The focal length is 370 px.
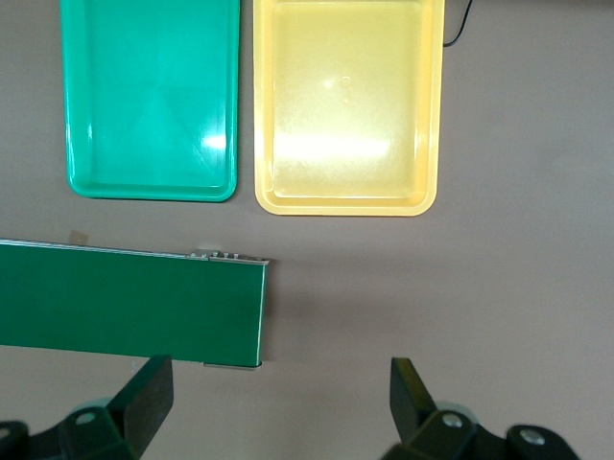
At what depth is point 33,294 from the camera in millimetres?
522

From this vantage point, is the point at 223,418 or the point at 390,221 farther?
the point at 223,418

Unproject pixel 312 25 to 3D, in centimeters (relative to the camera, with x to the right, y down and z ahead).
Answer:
(0.4, -30.4, 54.2)

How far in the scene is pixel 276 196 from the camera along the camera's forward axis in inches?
22.23

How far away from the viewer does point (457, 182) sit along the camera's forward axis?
0.567m

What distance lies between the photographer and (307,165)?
56.5 centimetres

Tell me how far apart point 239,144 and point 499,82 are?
40.1 cm

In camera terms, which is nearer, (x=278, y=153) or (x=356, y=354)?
(x=278, y=153)

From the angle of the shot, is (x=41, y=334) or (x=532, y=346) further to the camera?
(x=532, y=346)

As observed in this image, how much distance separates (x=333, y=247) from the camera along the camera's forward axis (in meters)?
0.582

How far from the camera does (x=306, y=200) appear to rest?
0.563m

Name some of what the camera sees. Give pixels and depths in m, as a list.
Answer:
- yellow tray (345, 106): 0.555 m
- long dark-green conveyor belt (116, 302): 0.522 m
- green tray (152, 96): 0.558 m

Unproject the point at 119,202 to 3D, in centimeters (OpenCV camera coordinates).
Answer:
(-29.7, -4.5, 57.8)

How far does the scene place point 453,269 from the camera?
0.583 meters

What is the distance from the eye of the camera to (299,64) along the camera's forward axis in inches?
21.60

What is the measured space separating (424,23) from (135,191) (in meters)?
0.494

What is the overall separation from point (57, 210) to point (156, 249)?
169mm

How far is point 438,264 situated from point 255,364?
1.041 feet
